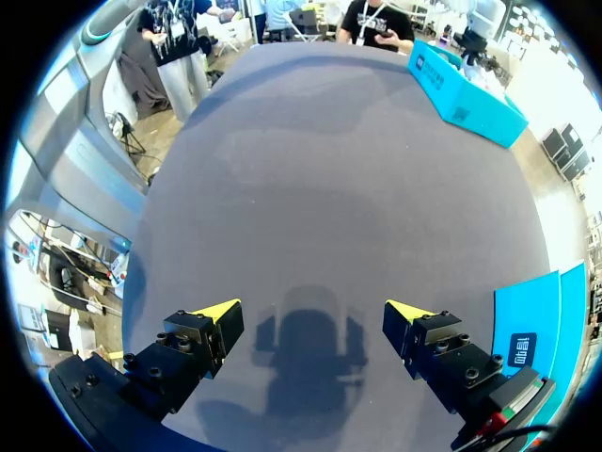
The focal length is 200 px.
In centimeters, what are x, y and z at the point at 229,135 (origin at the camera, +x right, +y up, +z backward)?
(-16.6, 18.8, -32.9)

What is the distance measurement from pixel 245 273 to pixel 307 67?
1.942ft

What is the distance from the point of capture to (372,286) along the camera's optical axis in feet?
0.762

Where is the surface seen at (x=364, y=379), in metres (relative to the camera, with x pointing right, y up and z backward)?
(0.062, -0.183, -0.189)

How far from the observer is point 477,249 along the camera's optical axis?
248 mm

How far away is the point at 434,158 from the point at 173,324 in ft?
1.386

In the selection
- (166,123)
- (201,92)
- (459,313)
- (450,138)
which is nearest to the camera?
(459,313)

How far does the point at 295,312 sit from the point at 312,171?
0.201m

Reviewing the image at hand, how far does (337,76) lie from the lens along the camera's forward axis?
41.9cm

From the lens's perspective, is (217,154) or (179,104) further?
(179,104)

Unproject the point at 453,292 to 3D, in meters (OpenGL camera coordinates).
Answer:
(0.202, -0.088, -0.225)

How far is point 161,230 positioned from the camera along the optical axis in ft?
0.843

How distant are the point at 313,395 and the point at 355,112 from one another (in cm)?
48.8

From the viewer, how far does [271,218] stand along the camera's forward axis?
26.5cm

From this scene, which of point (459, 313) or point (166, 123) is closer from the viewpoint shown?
point (459, 313)

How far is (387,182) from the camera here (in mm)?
288

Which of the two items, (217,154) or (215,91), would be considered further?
(215,91)

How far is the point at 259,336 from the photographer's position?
209mm

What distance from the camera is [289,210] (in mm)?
269

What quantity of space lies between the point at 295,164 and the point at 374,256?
0.598 feet

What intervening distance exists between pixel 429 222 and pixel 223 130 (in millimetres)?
414

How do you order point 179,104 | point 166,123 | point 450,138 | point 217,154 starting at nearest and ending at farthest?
point 217,154
point 450,138
point 179,104
point 166,123

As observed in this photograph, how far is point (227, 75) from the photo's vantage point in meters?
0.448
